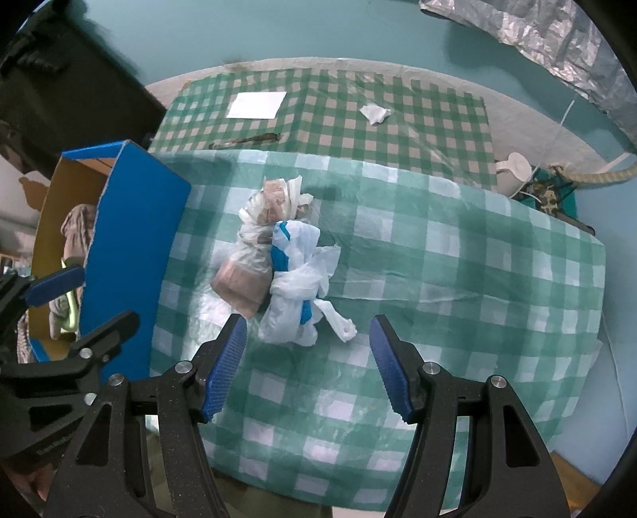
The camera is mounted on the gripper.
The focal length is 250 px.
which nearer the point at [359, 269] vs the point at [268, 142]:
the point at [359, 269]
the point at [268, 142] → the point at [392, 70] length:
0.460 metres
point-to-point distance the point at [359, 269]–the point at [135, 149]:
0.235 metres
the point at [489, 163] depth (from camera):
0.505 metres
distance from camera to the point at [392, 70]:
0.570 metres
estimated depth of the point at [296, 50]:
0.586 metres
the point at [296, 50] / the point at [199, 301] distance:
0.798 metres
nearest pick (the point at [135, 149], the point at [199, 301]):
the point at [135, 149]
